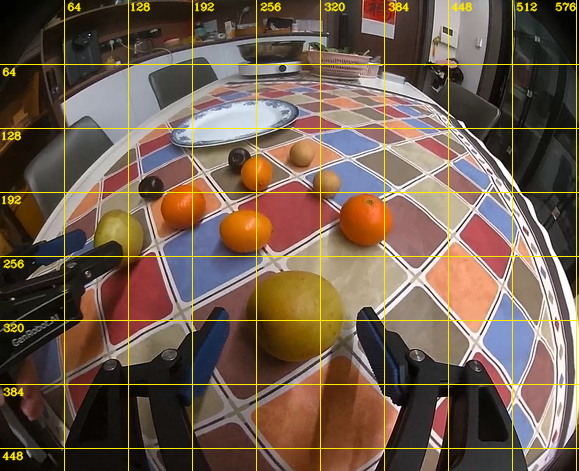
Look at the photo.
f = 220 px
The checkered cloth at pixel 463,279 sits 14.5 cm from the camera.
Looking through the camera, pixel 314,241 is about 16.9 cm away.
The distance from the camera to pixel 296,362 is 11.7 cm.
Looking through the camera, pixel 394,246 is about 16.6 cm away.
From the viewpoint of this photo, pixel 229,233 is 14.6 cm away.
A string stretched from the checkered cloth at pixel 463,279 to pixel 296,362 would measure 14.8 cm.
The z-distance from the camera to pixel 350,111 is 35.9 cm.
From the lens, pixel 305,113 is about 34.3 cm away.
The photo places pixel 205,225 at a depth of 18.1 cm.
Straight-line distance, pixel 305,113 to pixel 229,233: 30.9 cm.
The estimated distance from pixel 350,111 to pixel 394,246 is 32.7 cm.
